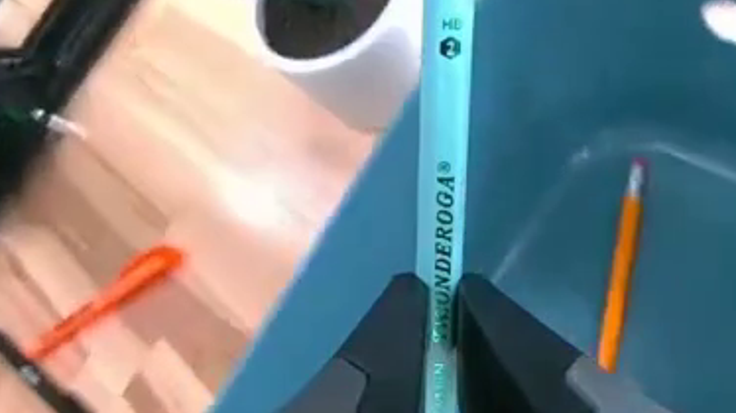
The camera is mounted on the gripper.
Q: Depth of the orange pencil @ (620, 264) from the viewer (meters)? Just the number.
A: 0.284
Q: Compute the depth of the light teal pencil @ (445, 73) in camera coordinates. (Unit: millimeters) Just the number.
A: 94
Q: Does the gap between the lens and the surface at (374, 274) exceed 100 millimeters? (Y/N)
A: Y
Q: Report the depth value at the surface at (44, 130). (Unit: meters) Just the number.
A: 0.513
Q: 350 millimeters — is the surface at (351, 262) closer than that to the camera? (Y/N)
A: Y
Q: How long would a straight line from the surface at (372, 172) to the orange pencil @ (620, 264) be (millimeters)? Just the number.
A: 134
